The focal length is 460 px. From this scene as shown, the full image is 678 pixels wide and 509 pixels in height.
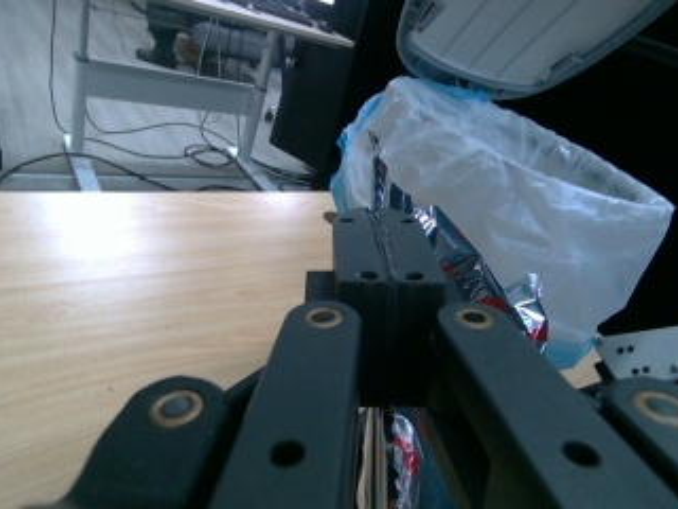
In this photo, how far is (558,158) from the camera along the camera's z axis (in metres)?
0.409

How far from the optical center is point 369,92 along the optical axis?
6.236 ft

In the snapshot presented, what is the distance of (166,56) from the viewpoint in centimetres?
332.3

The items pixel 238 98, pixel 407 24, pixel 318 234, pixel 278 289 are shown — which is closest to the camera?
pixel 407 24

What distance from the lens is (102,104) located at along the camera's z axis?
237.0 cm

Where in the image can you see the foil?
(490, 285)

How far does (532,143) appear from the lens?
0.426 meters

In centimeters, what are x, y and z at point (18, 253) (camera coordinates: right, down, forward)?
(-29.1, -0.1, 41.6)

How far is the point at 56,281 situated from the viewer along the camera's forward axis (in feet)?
1.324

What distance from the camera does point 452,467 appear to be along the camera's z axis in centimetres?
7.3

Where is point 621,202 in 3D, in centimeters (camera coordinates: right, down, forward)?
(16.0, -2.9, 25.7)

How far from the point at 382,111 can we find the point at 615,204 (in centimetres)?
16.8

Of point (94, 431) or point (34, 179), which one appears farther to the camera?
point (34, 179)

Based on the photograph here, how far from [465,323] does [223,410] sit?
0.040 metres

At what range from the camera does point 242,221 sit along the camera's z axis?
1.943ft

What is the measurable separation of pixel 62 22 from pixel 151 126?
5.169 ft

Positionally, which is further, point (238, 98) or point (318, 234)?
point (238, 98)

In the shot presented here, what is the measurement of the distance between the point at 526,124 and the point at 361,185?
0.212 m
